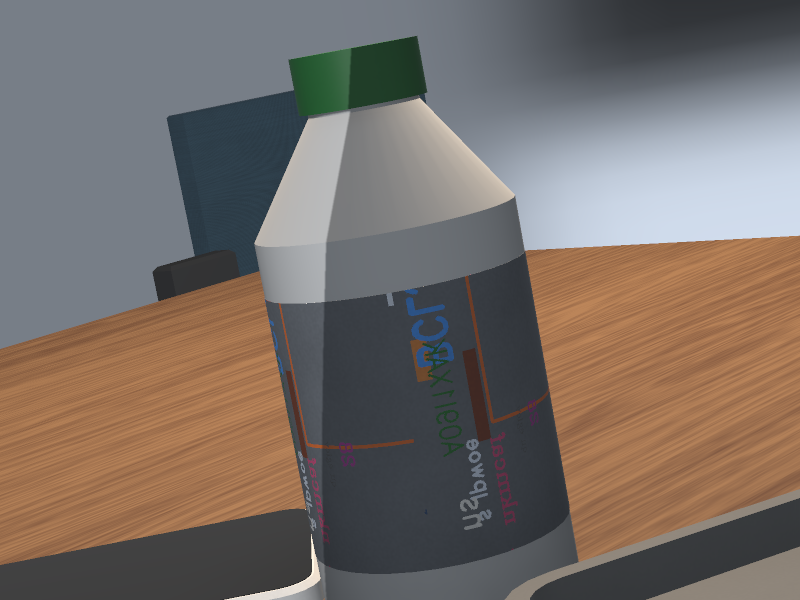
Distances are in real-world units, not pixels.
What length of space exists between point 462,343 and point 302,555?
0.088 m

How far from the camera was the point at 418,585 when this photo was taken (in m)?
0.379

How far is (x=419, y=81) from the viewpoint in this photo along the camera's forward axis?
38.5 centimetres

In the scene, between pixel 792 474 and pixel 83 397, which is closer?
pixel 792 474

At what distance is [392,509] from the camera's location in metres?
0.377

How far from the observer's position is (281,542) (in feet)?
1.461

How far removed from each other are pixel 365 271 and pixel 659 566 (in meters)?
0.090

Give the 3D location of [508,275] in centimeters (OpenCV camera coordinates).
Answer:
(2.4, -0.5, 38.1)

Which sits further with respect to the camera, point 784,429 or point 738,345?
point 738,345

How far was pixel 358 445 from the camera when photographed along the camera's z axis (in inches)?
14.84

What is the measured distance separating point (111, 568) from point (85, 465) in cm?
17.3

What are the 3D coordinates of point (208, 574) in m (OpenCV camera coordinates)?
(-0.048, 0.069, 0.429)

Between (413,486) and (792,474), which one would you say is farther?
(792,474)

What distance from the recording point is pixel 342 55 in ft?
1.234

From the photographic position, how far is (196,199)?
10.675 ft

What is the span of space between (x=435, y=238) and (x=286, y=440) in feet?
0.801

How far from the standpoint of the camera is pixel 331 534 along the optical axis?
0.389 m
